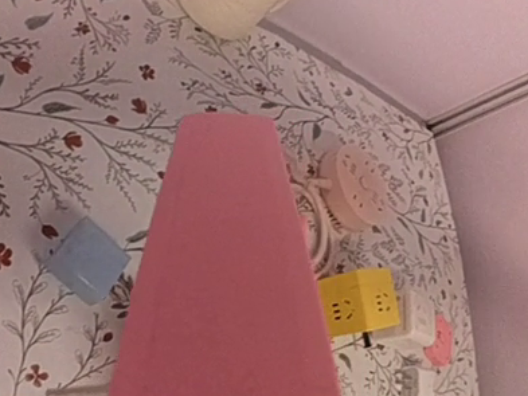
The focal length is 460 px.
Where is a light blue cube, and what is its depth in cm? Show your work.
Location: (88, 262)
Edges: (63, 239), (113, 283)
Apparent span = sqrt((113 - 63)^2 + (283 - 239)^2) = 67 px
Real span: about 4.3 cm
Depth = focal length * real span / apparent span = 460 * 4.3 / 67 = 29.5 cm
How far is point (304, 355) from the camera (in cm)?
6.3
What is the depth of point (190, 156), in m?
0.115
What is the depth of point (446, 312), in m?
0.632
